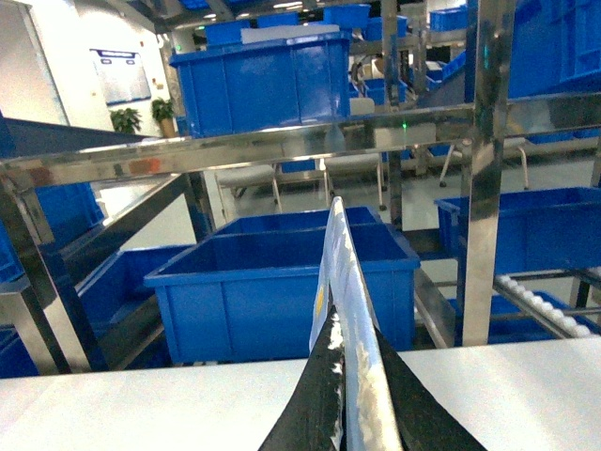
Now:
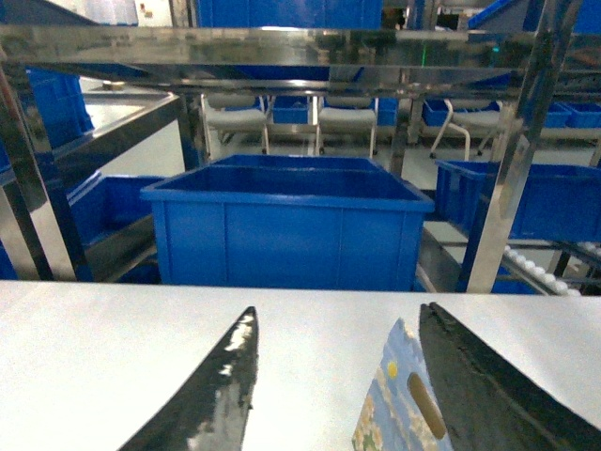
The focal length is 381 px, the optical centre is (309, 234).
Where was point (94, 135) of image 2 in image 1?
[104, 225]
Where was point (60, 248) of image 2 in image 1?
[73, 340]
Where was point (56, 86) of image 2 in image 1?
[67, 188]
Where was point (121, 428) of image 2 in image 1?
out of view
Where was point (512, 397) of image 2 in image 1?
on the gripper
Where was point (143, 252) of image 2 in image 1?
[159, 326]
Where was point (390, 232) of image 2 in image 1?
[381, 291]
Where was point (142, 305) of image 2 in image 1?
[150, 391]
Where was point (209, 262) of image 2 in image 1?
[214, 338]
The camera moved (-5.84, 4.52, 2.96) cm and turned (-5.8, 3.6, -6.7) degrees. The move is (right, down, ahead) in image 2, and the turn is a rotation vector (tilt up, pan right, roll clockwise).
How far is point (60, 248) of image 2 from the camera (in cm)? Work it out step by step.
Same point in image 1: (73, 340)
Lens distortion: small
Corrected for the turn = (73, 340) rotated by (5.8, -3.6, 6.7) degrees = (35, 273)
Shift in x = 35 - 60 = -25 px
Pixels from centre = 35 - 309 = -274 px
Depth = (focal length * move right - pixels from centre * move ahead) / shift = (381 * (-5.84) - (-274) * 2.96) / (-25) = (-2225.04 - (-811.04)) / (-25) = -1414 / (-25) = 56.6 cm
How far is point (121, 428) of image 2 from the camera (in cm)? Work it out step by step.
Same point in image 1: out of view, so can't triangulate
Depth by eye ~ 37.4 cm
